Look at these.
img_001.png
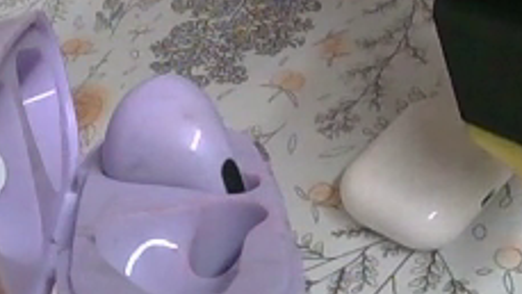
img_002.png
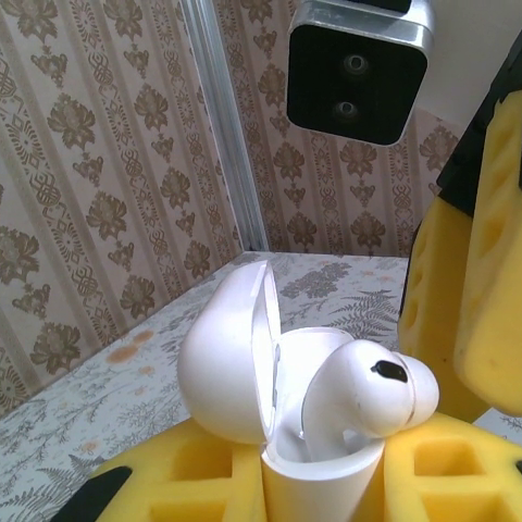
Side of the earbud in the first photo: left.
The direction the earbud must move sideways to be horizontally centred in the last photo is left.
